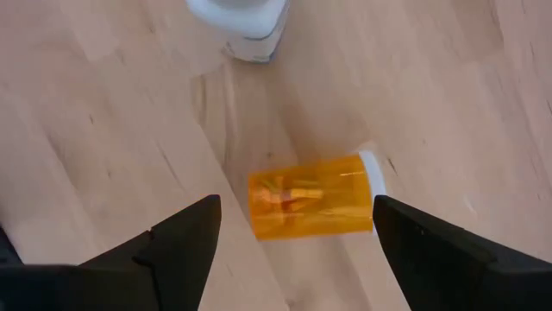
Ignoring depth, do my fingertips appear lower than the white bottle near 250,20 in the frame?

yes

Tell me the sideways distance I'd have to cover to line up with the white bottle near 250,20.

left 0.019 m

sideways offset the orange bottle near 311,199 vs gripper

right 0.010 m

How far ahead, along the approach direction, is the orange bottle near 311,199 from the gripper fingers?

0.035 m

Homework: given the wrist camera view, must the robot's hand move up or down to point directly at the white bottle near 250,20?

up

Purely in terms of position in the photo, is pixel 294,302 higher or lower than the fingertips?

lower

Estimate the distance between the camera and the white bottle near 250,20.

0.102 m

